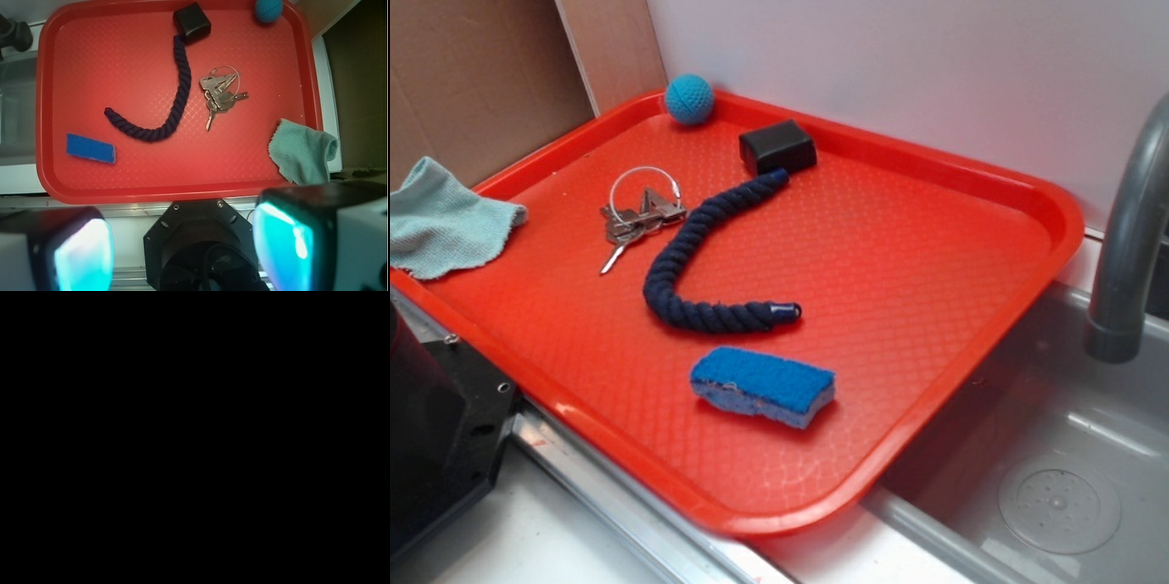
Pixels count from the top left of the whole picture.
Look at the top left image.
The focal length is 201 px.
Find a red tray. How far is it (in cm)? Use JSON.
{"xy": [110, 72], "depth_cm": 30.2}
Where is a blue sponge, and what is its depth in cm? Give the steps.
Pixel: (91, 149)
Opposite edges: (66, 143), (115, 155)
Span in the image = sqrt((115 - 66)^2 + (155 - 143)^2) = 50 px
True span ≈ 7.2 cm
Distance from the camera = focal length * true span / span in the image = 201 * 7.2 / 50 = 28.9 cm
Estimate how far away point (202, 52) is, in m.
0.31
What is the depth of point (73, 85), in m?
0.30
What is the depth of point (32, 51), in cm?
30.5
